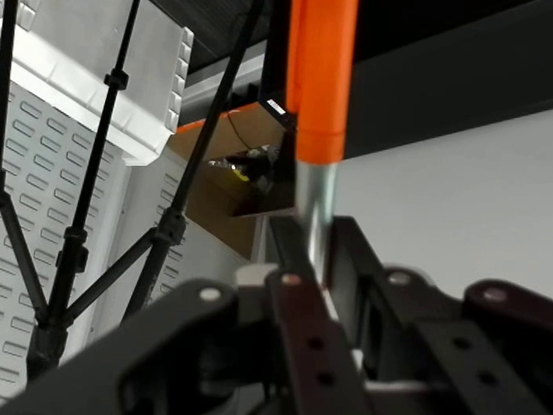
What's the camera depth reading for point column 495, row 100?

Around 89.1 centimetres.

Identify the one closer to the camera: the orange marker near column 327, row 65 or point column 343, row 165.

That's the orange marker near column 327, row 65.

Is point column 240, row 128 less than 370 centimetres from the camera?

Yes.

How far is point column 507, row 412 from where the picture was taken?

8.5 centimetres, roughly.

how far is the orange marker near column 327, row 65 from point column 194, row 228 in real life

Approximately 144.1 centimetres.

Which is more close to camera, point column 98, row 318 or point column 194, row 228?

The nearer one is point column 98, row 318.

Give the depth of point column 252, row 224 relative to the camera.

The camera is 178.7 centimetres from point column 252, row 224.

